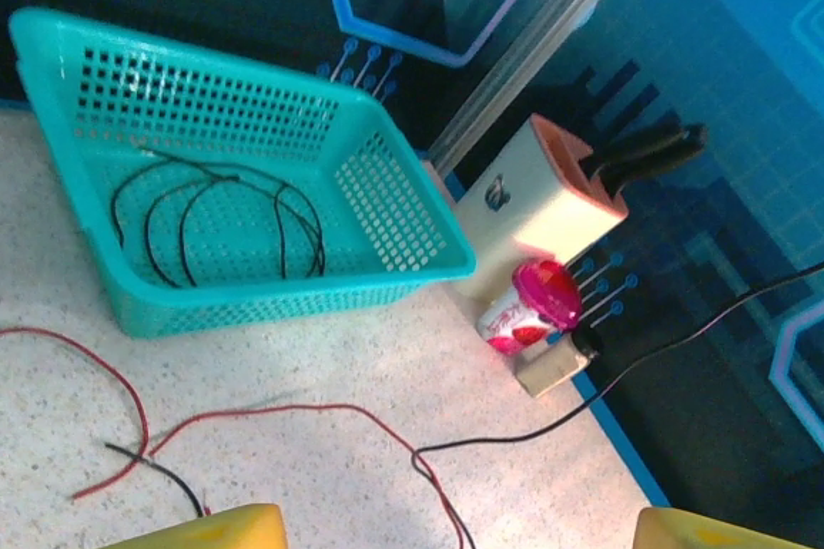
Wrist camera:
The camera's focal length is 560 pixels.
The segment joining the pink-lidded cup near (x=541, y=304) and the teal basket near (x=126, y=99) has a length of 44.2cm.
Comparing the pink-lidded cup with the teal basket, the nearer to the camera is the teal basket.
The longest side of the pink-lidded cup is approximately 12.7cm.
